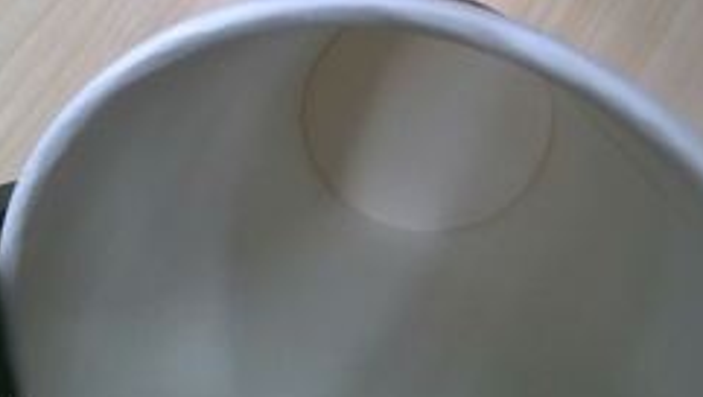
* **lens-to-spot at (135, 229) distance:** 8.7 centimeters.
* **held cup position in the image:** (424, 293)
